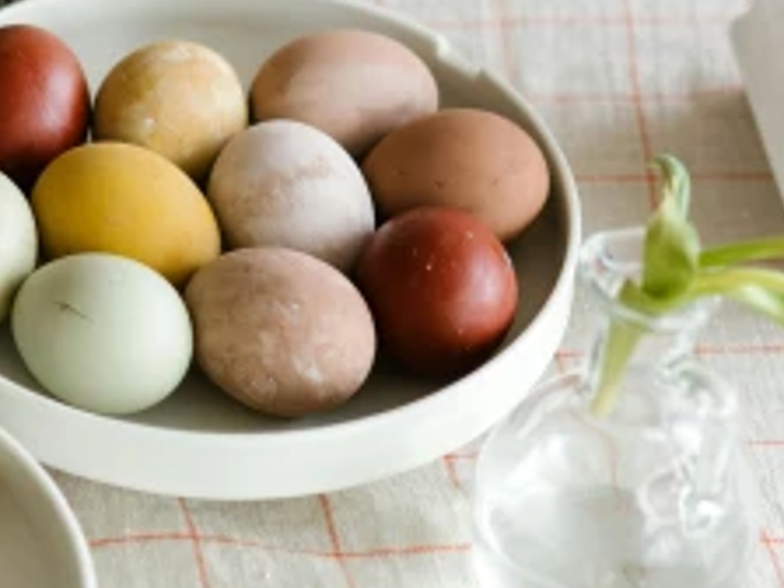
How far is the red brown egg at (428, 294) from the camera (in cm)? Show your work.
Endpoints: (437, 208), (437, 380)
Real size ≈ 6.8 cm
Apparent size = 380 − 208 = 172 px
Focal length ≈ 2660 px
Depth = focal length × real size / apparent size = 2660 × 6.8 / 172 = 105.2 cm
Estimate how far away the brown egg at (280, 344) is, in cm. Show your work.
Endpoints: (193, 336), (376, 337)
Real size ≈ 7.1 cm
Apparent size = √((376 − 193)² + (337 − 336)²) = 183 px
Depth = focal length × real size / apparent size = 2660 × 7.1 / 183 = 103.2 cm
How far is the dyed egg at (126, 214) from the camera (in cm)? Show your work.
Endpoints: (31, 198), (221, 238)
Real size ≈ 7.8 cm
Apparent size = √((221 − 31)² + (238 − 198)²) = 194 px
Depth = focal length × real size / apparent size = 2660 × 7.8 / 194 = 106.9 cm
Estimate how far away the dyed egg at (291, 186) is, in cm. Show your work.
Endpoints: (206, 194), (370, 194)
Real size ≈ 6.7 cm
Apparent size = 370 − 206 = 164 px
Depth = focal length × real size / apparent size = 2660 × 6.7 / 164 = 108.7 cm
